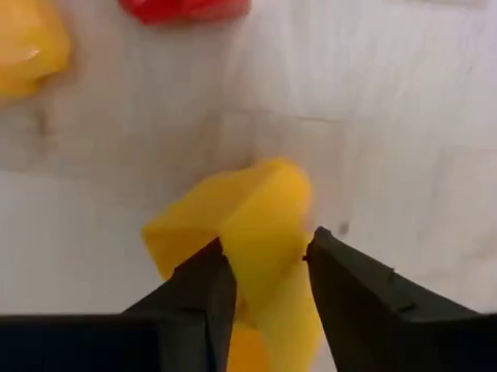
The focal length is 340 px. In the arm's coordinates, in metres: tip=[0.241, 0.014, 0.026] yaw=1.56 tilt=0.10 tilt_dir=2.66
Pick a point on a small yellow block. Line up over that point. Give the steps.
Small yellow block: pixel (252, 223)
Going straight down, the gripper lands at: (274, 244)
Error right in the picture: about -0.007 m
Error up in the picture: about 0.010 m
Picture right, in the arm's axes = (cos(yaw), sin(yaw)) = (cos(1.56), sin(1.56)) = (0.011, 1.000)
Picture up, in the arm's axes = (-sin(yaw), cos(yaw)) = (-1.000, 0.011)
Move = error right * picture right + error up * picture up = -0.007 * (0.011, 1.000) + 0.010 * (-1.000, 0.011) = (-0.010, -0.007) m
New position = tip + move = (0.241, 0.014) + (-0.010, -0.007) = (0.231, 0.007) m
Distance to move = sqrt((-0.010)^2 + (-0.007)^2) = 0.012 m
Lined up to begin with (within 0.02 m)? 0.012 < 0.02, so yes
